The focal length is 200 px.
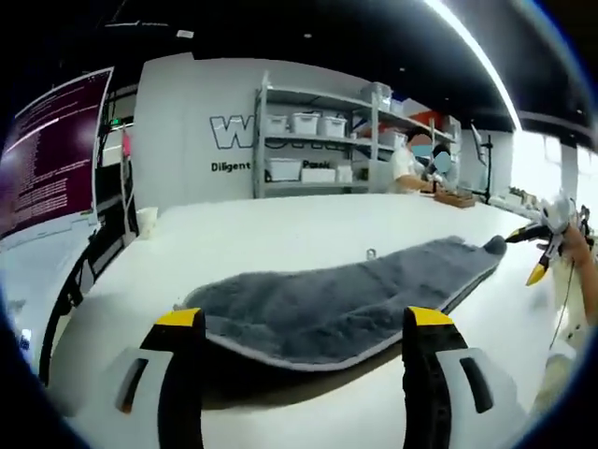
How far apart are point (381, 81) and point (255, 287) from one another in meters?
4.052

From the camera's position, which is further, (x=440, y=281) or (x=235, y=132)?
(x=235, y=132)

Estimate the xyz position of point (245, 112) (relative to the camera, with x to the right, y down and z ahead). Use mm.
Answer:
(-774, -1501, 2284)

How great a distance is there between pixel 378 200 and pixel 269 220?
0.664 metres

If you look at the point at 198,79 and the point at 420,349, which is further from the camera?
the point at 198,79

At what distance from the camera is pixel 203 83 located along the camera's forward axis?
188.4cm

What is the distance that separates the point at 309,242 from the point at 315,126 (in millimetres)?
1961

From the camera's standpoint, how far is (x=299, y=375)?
0.500ft

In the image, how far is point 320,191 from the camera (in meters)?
2.927

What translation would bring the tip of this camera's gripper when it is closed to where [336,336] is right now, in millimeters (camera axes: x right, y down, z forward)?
(38, 64, 55)

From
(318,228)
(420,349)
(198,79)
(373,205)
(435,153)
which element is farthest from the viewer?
(198,79)

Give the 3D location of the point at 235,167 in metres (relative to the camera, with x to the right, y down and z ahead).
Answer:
(-0.890, -0.753, 2.462)

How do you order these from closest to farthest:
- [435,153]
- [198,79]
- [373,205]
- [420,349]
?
[420,349]
[373,205]
[435,153]
[198,79]

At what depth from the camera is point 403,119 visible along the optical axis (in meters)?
2.545

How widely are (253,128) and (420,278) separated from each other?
265.6cm

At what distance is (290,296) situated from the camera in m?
0.271

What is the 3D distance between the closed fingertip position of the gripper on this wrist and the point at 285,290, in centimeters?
16.6

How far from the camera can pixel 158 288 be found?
0.265 meters

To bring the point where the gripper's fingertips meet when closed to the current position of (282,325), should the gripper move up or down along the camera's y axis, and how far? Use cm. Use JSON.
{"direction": "down", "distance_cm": 7.0}

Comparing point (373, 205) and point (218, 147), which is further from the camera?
point (218, 147)

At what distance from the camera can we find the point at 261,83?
2.220 meters

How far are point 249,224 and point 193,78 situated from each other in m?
2.593

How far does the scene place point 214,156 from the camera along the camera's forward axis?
2302 millimetres

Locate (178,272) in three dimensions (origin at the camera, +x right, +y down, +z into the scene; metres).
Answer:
(-0.240, 0.093, 0.322)

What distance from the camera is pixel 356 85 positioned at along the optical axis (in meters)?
2.714

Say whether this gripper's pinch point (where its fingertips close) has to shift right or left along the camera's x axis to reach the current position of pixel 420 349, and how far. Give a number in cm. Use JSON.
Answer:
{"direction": "right", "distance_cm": 5.3}

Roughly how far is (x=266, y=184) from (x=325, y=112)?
1555 millimetres
